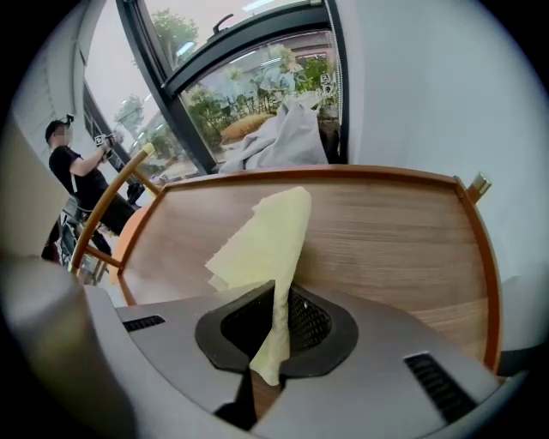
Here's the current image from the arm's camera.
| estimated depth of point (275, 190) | 0.174 m |
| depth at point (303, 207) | 0.103 m |
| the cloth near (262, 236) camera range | 0.128 m |
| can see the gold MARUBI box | no |
